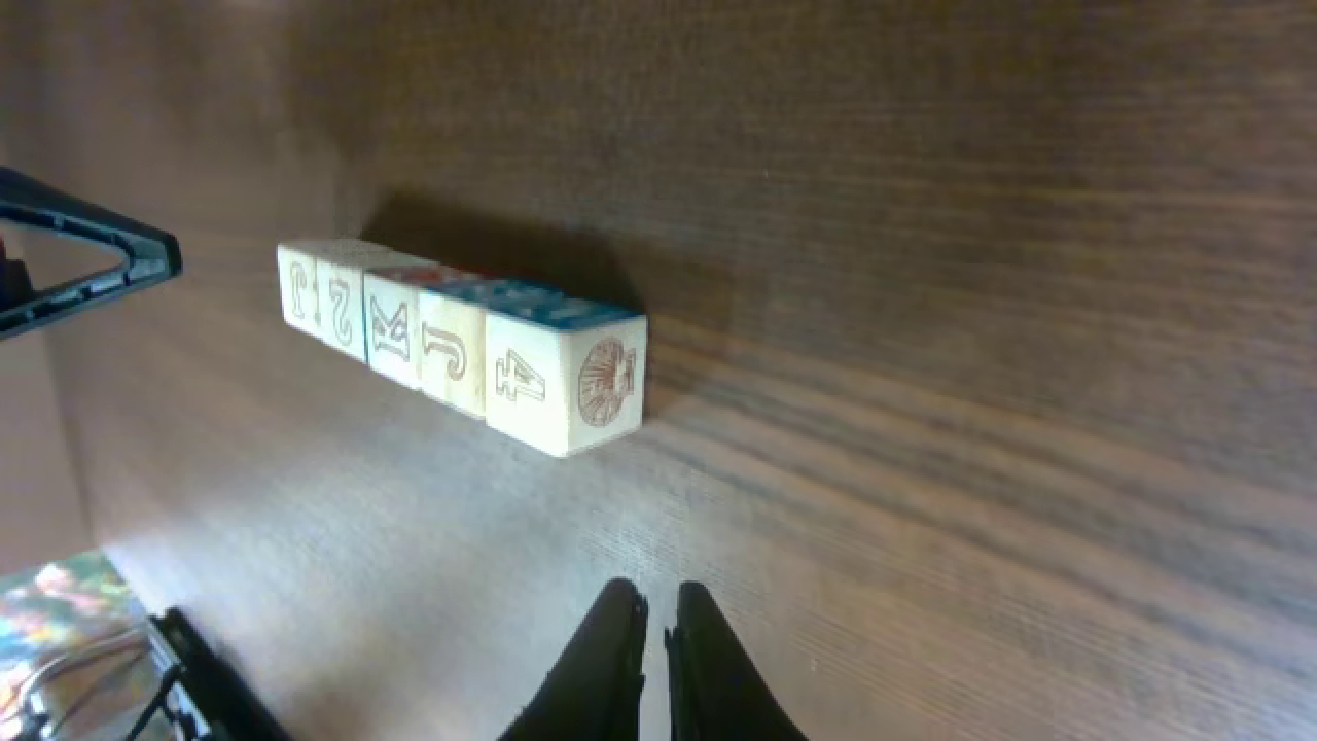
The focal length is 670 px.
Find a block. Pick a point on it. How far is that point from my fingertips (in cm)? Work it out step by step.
Where the fingertips would meet: at (651, 613), depth ≈ 9.5 cm
Block: at (564, 342), depth ≈ 15.0 cm
Ahead = object depth − fingertip depth = 15.0 − 9.5 = 5.5 cm
Right of the fingertips ≈ -1.9 cm
Down from the fingertips ≈ -4.1 cm
Total distance = √(ahead² + right² + down²) = √(5.5² + (-1.9)² + (-4.1)²) = 7.1 cm
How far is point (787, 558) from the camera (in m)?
0.16
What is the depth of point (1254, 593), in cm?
10.2
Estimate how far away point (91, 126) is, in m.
0.48
